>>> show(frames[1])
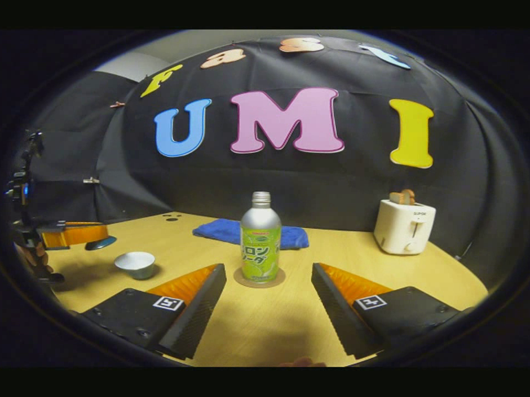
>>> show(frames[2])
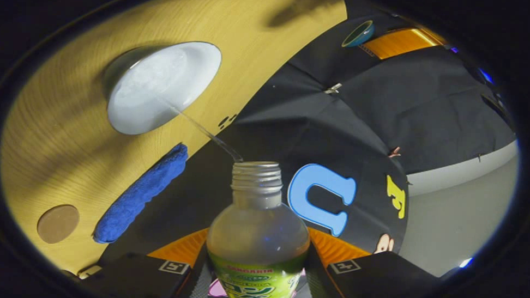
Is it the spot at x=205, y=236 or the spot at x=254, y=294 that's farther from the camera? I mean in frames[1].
The spot at x=205, y=236.
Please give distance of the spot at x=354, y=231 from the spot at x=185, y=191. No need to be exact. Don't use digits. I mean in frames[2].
Sixty-seven centimetres.
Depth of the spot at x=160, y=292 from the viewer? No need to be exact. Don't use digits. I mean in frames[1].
Eight centimetres.
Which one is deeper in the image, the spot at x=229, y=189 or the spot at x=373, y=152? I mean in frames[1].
The spot at x=229, y=189.
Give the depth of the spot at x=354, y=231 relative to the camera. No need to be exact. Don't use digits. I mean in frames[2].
Fifty-seven centimetres.
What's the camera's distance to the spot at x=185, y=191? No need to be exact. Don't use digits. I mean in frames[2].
Forty-eight centimetres.
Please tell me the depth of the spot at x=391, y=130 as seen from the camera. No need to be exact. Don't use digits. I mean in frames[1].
Forty-two centimetres.
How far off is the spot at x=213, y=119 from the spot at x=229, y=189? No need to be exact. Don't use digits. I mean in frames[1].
Thirty-two centimetres.
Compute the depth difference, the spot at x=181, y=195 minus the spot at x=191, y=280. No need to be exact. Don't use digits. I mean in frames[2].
Forty-one centimetres.
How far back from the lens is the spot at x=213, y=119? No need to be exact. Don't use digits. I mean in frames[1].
Fifty-eight centimetres.
